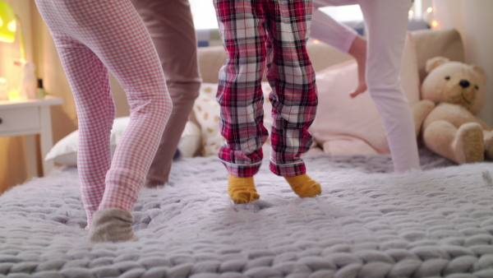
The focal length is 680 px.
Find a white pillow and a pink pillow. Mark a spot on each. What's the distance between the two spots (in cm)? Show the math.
White pillow: at (117, 133), depth ~ 250.1 cm
Pink pillow: at (358, 111), depth ~ 270.0 cm
Difference across the image ~ 93.0 cm
Depth difference = 270.0 - 250.1 = 19.9 cm
Total distance = sqrt(difference across the image**2 + depth difference**2) = sqrt(93.0**2 + 19.9**2) = 95.1 cm
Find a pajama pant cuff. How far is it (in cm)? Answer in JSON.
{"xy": [241, 169], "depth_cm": 182.3}
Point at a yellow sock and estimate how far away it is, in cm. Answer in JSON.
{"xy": [304, 186], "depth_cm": 183.6}
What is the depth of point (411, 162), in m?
2.121
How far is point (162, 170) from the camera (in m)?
2.127
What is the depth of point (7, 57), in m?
2.967
